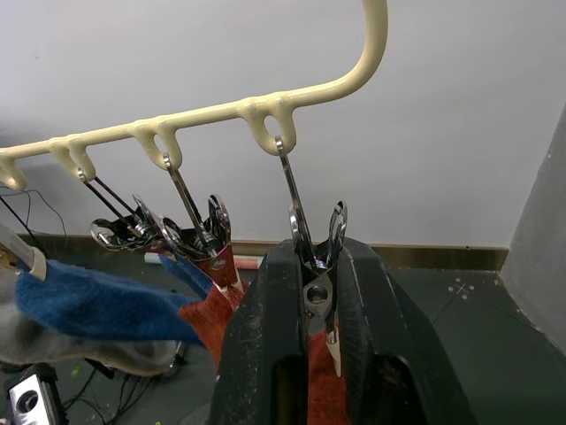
> Depth reading at the spot at pixel (296, 323)?
Close to 6.4 centimetres.
> Could you estimate how far the spot at pixel (358, 246) is from the camera?
I'd say 8.9 centimetres.
> Ranking the spot at pixel (312, 310) and the spot at pixel (385, 295) by distance from the camera, which comes out farther?
The spot at pixel (312, 310) sits farther back.
> Could you work out the distance between the spot at pixel (296, 323) and the spot at pixel (538, 316)?
Straight line: 110.8 centimetres.
> Depth estimate for the spot at pixel (526, 233), please.
Looks like 89.8 centimetres.
